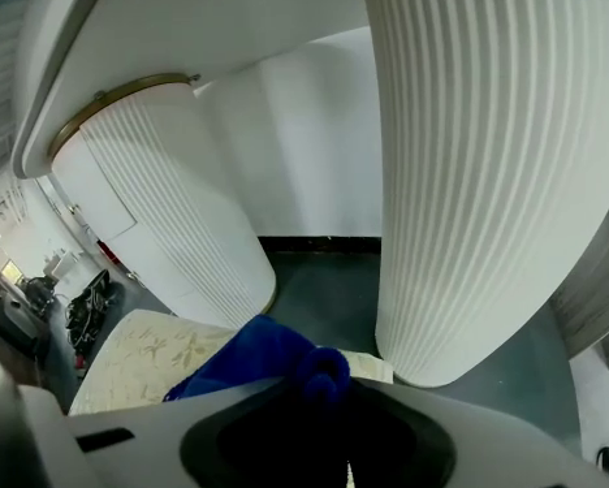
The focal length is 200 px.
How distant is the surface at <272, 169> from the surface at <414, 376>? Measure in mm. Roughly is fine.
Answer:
739 millimeters
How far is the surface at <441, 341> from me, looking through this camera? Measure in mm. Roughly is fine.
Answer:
227 millimeters
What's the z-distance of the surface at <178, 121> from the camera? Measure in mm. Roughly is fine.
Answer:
349 millimeters
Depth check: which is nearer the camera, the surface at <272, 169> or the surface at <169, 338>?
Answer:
The surface at <169, 338>
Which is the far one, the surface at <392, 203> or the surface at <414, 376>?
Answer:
The surface at <414, 376>
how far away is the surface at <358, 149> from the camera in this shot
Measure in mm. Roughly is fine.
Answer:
553 millimeters
